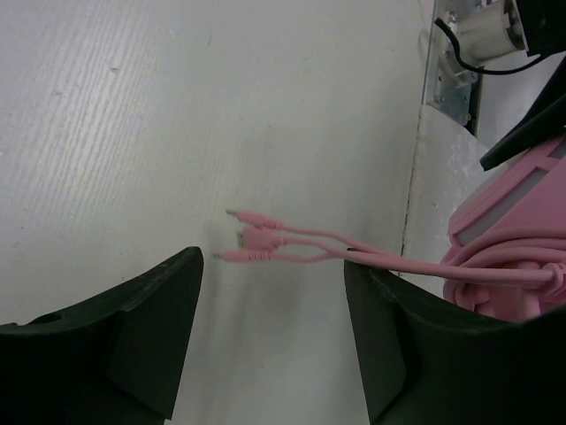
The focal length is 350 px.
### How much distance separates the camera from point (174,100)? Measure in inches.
10.5 in

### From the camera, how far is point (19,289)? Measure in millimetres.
212 mm

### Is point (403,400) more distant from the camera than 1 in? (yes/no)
yes

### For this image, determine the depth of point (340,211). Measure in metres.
0.357 m

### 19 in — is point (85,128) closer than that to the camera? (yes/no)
yes

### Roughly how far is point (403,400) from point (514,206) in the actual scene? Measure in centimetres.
8.0 cm

